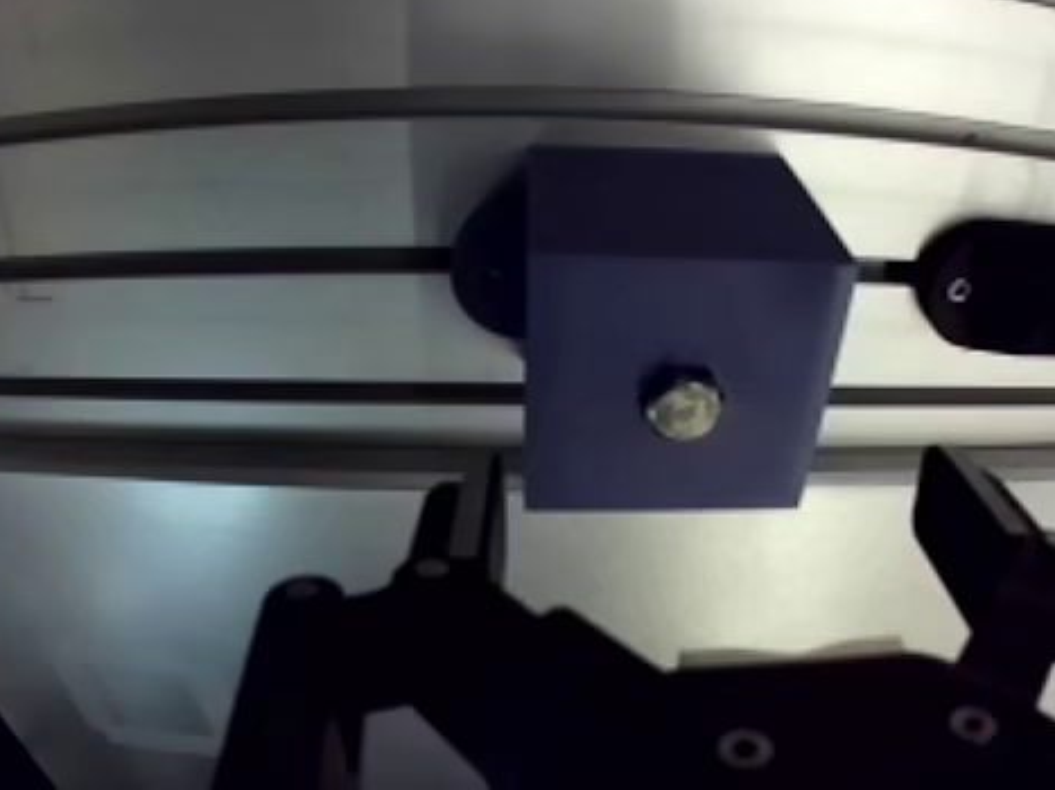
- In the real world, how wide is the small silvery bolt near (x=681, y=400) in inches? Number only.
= 0.7
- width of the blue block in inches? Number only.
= 2.9
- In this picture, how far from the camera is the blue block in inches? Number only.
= 7.4
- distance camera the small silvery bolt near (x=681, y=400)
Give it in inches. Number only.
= 7.9
